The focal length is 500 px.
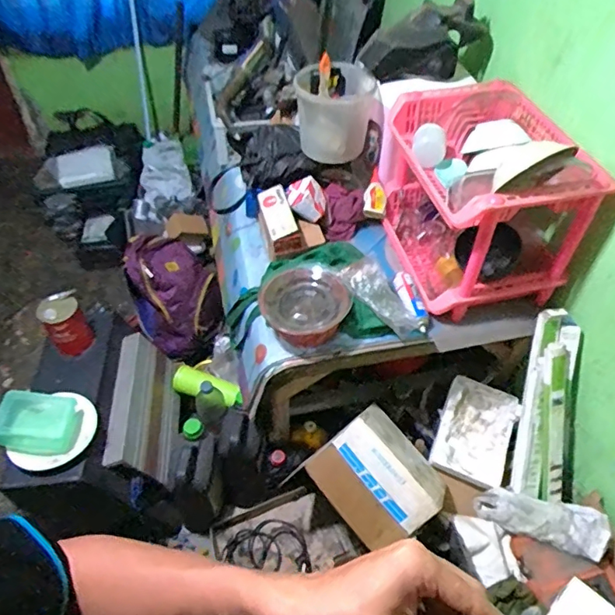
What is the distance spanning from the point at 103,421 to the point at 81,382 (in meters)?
0.303

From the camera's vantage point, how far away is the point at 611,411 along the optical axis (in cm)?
112.1

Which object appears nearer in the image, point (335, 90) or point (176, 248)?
point (335, 90)

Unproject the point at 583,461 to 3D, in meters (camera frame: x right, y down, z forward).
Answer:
(0.671, 0.374, 1.214)

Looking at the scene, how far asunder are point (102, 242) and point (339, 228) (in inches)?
51.86

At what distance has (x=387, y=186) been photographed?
1.384 meters

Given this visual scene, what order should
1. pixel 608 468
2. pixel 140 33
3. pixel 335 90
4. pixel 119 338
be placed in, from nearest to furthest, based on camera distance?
pixel 608 468, pixel 335 90, pixel 119 338, pixel 140 33

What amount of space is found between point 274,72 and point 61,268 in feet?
4.286

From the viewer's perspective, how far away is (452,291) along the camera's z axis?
1.138 m

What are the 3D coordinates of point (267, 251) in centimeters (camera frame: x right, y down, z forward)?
(-10.4, -14.7, 131.1)

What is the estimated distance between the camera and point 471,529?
117.3 cm

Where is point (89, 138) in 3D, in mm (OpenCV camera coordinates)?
(-990, -765, 2260)

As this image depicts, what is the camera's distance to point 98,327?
1476mm

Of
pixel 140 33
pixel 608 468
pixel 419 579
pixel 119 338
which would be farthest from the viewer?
pixel 140 33

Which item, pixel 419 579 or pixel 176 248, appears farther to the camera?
pixel 176 248

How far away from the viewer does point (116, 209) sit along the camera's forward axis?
7.605ft

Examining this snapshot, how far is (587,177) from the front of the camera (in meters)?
0.942

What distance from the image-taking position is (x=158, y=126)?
2709 mm

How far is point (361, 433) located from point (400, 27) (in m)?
0.978

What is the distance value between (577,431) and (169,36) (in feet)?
7.354

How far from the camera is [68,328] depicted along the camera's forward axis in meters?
1.382

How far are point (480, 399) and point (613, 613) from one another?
53.3 centimetres

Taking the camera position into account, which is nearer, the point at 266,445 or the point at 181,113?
the point at 266,445
